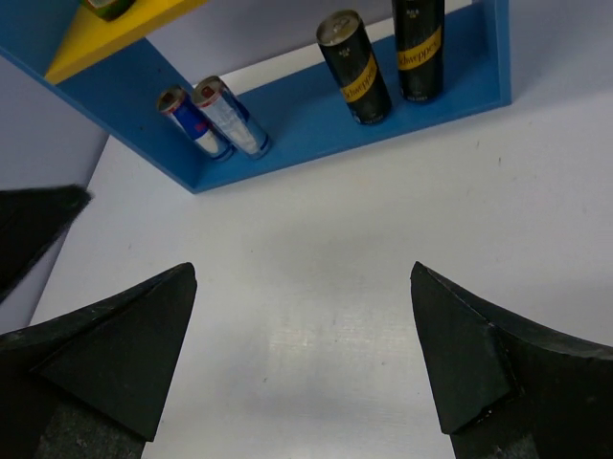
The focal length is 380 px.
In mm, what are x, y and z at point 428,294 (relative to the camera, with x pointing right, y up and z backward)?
(38, -22, -124)

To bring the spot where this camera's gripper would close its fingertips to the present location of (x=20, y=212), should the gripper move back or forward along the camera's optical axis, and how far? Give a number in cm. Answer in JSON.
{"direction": "forward", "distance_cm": 6.2}

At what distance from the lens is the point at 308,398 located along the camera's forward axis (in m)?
0.414

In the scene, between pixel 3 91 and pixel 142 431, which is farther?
pixel 3 91

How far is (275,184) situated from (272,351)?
249 mm

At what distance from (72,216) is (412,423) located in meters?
0.338

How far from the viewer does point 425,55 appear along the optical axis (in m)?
0.433

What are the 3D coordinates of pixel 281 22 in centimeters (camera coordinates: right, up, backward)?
(-5.9, 36.6, -66.6)

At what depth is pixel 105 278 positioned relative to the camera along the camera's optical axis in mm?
667

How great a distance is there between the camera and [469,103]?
472 millimetres

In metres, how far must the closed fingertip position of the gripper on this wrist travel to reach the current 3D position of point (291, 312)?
0.333

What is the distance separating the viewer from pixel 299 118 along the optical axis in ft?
1.982

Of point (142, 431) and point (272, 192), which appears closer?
point (142, 431)

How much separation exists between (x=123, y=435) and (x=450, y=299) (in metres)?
0.094

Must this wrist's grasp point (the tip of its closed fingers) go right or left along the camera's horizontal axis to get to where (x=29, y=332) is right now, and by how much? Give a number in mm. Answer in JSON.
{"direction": "left", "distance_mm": 57}

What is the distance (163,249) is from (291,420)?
36.1 centimetres

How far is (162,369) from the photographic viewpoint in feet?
0.389

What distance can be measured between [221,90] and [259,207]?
173 mm

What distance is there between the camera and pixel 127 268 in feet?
2.137

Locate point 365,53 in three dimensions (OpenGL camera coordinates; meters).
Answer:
(0.059, 0.201, -0.430)

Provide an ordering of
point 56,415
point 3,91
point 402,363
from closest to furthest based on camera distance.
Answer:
point 56,415, point 402,363, point 3,91

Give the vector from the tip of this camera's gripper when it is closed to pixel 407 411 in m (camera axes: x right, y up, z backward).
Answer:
(0.097, -0.162, -0.217)

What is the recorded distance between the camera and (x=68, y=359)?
74 mm

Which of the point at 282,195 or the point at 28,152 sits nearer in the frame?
the point at 282,195

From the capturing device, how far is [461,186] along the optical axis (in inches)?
17.36

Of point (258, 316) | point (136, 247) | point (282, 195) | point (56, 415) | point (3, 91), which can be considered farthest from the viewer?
point (3, 91)

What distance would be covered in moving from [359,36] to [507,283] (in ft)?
1.004
